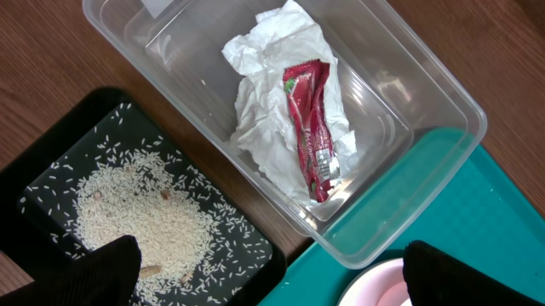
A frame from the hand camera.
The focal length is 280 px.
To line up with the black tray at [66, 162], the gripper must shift left.
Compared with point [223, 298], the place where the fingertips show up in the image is higher.
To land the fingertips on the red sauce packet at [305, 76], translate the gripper 1.2 in right, 0.8 in up and 8.2 in forward.
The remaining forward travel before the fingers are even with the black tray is 7.6 in.
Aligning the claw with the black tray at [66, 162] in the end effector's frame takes 8.9 in left and 2.7 in down.
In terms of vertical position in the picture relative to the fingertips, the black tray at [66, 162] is further up.
